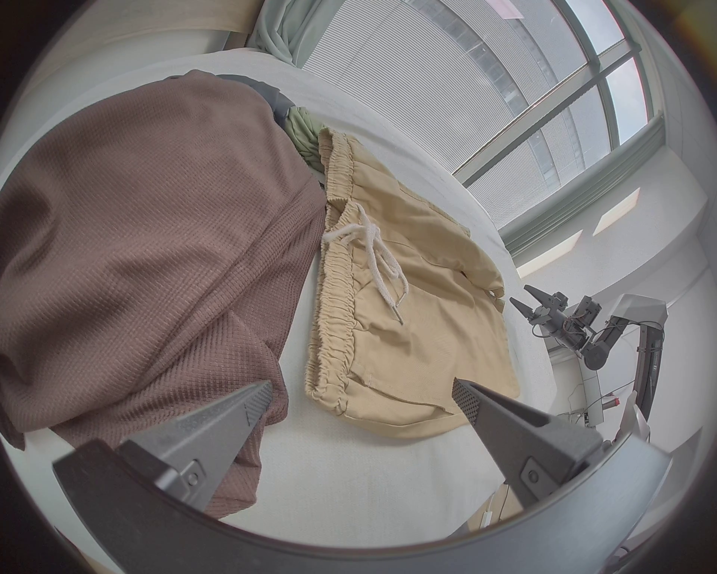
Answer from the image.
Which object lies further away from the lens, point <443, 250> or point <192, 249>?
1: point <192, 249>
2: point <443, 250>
2

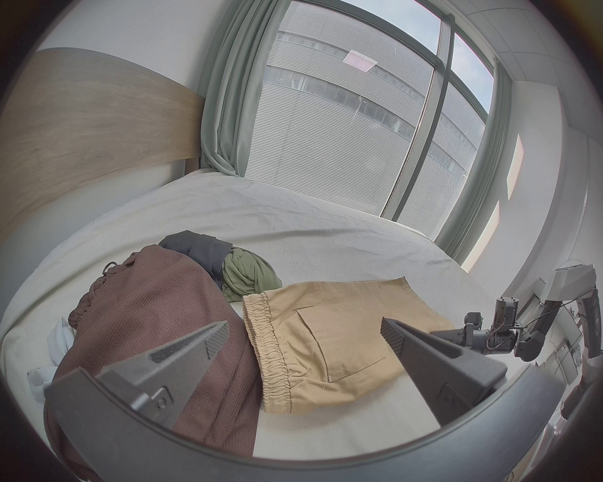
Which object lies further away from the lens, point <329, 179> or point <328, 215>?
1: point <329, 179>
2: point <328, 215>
1

